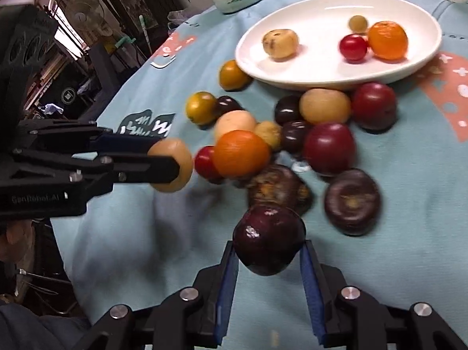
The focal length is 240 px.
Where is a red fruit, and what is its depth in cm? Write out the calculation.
Pixel: (330, 143)
Opposite edges: (303, 149), (355, 149)
Size in the image = 355 - 303 = 52 px
Physical size: about 3.6 cm
Distance = focal length * physical size / size in the image = 240 * 3.6 / 52 = 16.6 cm
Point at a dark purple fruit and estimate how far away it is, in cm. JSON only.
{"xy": [294, 132], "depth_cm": 19.0}
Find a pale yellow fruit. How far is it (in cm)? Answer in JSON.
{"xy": [171, 146], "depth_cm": 15.5}
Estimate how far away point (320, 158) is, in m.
0.162
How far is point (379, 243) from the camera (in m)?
0.146
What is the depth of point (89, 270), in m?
0.219
